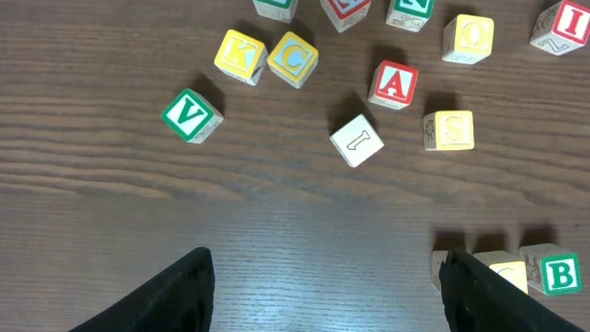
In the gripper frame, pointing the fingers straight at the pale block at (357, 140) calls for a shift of 25 mm right and 42 mm down.
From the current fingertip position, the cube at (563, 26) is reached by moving 190 mm right, 36 mm up and 217 mm forward.
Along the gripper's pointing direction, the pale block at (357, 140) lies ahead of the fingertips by 169 mm.
